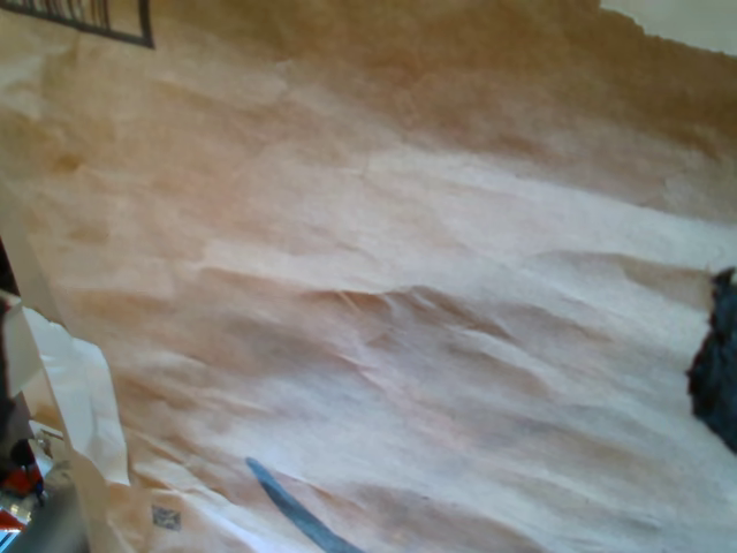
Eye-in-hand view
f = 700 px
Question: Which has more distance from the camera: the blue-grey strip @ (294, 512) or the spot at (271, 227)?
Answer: the blue-grey strip @ (294, 512)

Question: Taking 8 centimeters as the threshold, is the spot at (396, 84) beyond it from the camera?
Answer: yes

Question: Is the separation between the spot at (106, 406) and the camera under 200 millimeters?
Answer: no

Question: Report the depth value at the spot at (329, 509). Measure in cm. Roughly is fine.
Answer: around 36 centimeters

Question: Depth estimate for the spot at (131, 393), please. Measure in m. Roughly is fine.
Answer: around 0.37 meters

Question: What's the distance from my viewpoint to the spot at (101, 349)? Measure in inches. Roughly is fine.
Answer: around 14 inches

